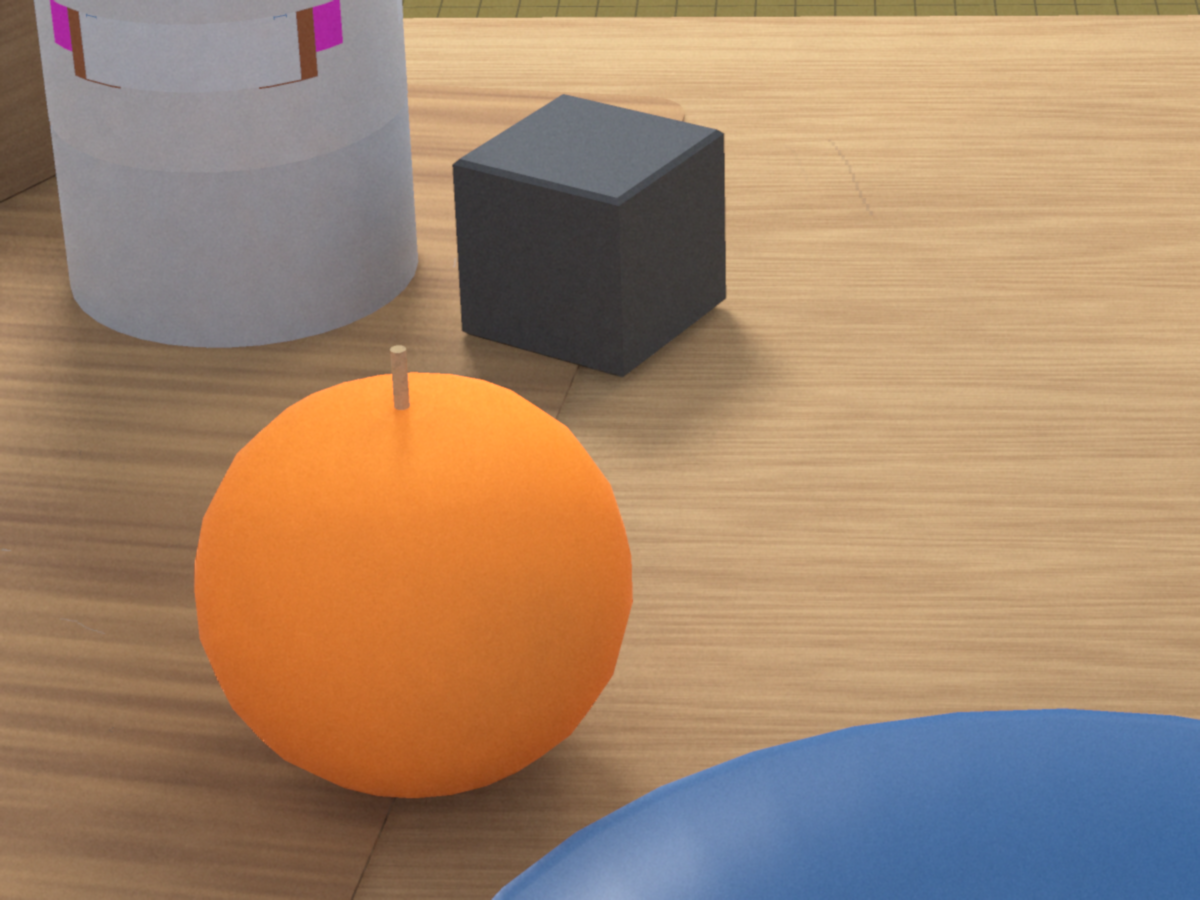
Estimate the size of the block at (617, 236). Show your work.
Physical span: about 5.7 cm
Edge pixels: (456, 236), (725, 236)
Span in the image = 725 - 456 = 269 px
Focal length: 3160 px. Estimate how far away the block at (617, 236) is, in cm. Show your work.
Distance from the camera = focal length * physical span / span in the image = 3160 * 5.7 / 269 = 67.0 cm
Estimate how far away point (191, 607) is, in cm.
57.1
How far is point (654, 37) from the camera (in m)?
0.803
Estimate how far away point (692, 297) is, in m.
0.656
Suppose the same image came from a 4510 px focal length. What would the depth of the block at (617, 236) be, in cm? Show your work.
Distance from the camera = focal length * physical span / span in the image = 4510 * 5.7 / 269 = 95.6 cm
